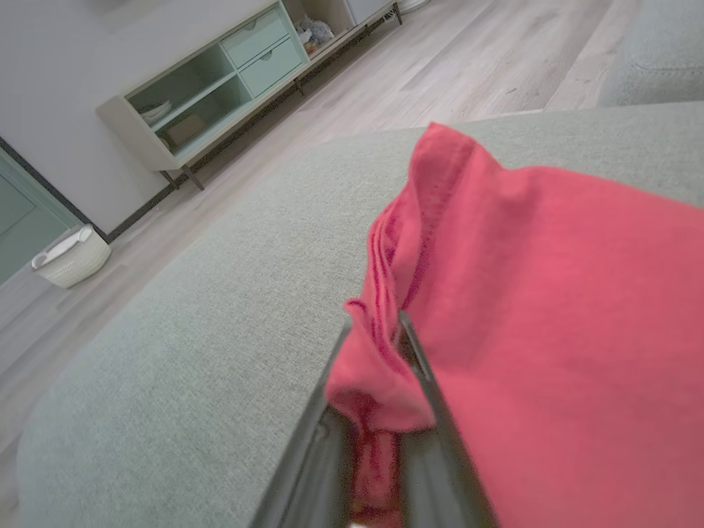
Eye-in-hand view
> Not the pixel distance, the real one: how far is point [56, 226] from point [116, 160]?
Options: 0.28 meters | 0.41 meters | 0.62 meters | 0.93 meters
0.62 meters
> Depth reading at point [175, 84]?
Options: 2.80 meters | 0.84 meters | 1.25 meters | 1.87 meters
1.87 meters
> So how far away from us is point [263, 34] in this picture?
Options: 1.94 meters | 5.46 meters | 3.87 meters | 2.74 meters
1.94 meters
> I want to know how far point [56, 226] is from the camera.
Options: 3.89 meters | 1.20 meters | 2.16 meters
2.16 meters
